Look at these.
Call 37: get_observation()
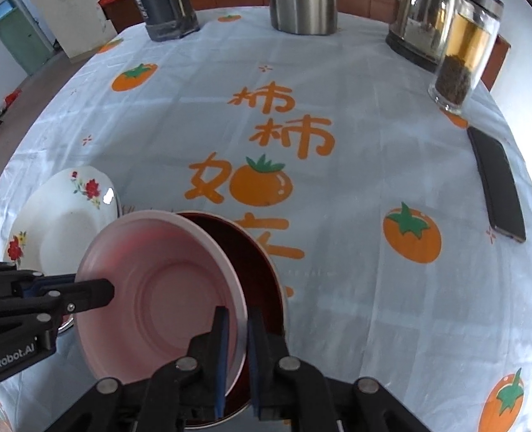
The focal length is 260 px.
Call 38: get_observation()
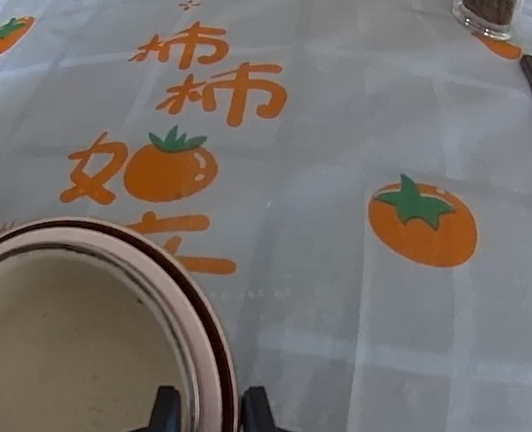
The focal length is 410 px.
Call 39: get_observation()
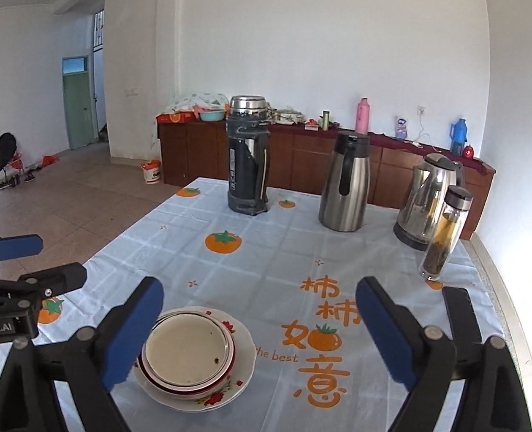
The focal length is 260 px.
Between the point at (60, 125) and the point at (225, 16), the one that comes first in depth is the point at (225, 16).
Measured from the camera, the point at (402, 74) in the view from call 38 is 11.0 inches away.
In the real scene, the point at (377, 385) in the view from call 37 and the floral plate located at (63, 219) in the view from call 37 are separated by 12.0 inches, point to point.
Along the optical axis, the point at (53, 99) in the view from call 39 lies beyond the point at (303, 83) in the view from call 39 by 54.0 inches.
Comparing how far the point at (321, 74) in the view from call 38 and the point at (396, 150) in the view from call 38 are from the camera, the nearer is the point at (396, 150) in the view from call 38.
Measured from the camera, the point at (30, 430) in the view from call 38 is 4.8 inches away.
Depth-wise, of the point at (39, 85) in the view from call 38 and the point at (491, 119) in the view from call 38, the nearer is the point at (491, 119) in the view from call 38.
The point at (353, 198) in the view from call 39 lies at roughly 25.5 inches from the camera.
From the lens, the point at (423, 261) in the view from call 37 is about 7.7 inches away.
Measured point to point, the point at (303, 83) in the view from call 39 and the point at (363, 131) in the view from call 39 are 31.9 inches apart.
